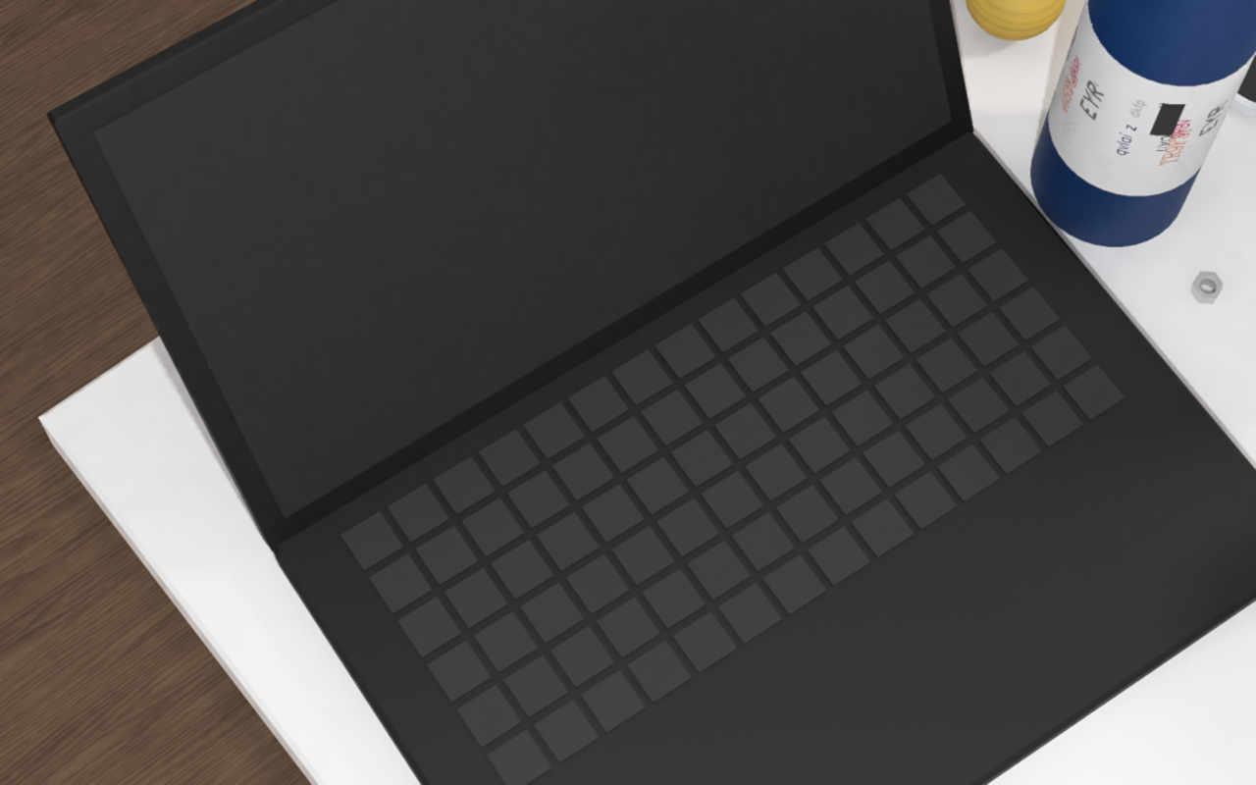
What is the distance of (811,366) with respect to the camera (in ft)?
2.814

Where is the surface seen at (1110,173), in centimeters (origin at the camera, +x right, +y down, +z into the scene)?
(17.3, -7.9, 84.8)

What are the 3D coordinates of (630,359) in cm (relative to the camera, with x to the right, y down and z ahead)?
(0.1, -1.2, 85.9)

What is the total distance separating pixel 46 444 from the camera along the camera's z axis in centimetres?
159.3

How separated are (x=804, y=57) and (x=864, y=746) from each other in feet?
0.795

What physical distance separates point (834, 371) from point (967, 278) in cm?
6.4

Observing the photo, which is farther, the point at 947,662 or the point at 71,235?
the point at 71,235

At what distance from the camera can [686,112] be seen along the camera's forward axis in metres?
0.824

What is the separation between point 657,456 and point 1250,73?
0.283m

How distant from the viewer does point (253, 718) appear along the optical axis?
151.8 cm

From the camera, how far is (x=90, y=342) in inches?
63.98

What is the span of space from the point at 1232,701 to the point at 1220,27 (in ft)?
0.765

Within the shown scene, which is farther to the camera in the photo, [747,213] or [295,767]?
[295,767]

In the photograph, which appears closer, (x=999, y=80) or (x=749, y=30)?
(x=749, y=30)

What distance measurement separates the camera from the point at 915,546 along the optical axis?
2.726 feet

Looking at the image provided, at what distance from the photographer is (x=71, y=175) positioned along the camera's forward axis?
5.508 feet

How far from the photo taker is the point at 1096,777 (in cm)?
81.0
